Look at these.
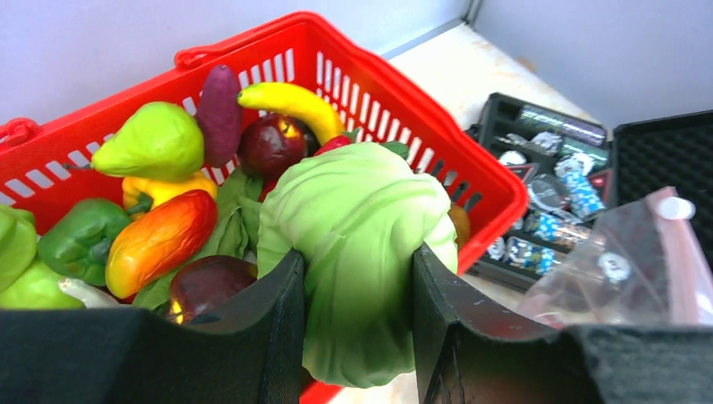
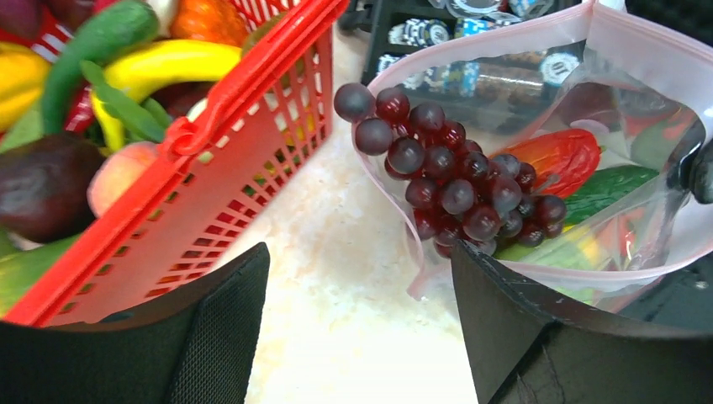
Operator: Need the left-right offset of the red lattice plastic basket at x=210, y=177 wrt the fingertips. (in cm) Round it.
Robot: left 11 cm
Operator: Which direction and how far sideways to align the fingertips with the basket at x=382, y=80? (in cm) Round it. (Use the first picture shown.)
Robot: right 2 cm
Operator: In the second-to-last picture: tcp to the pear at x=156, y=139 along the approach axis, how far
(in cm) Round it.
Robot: 16 cm
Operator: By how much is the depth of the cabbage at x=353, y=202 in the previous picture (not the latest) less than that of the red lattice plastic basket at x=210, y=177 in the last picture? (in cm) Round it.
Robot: 14 cm
